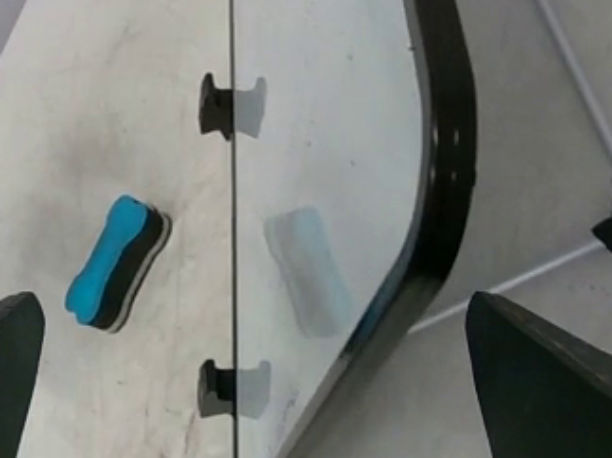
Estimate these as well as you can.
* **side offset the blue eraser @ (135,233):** Left by 6 cm
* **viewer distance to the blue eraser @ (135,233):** 39 cm
